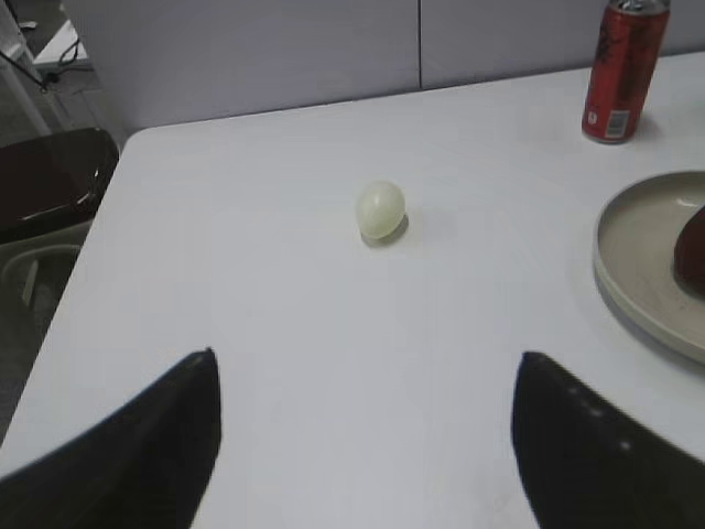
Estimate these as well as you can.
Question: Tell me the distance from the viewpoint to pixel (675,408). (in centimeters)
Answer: 37.6 cm

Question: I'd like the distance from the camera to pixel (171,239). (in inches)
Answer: 22.4 in

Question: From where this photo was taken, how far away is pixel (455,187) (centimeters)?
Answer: 57.3 cm

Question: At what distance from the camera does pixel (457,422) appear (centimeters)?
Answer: 38.8 cm

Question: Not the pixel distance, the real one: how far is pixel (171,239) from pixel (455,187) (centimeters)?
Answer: 30.3 cm

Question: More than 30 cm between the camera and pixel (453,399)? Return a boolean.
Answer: true

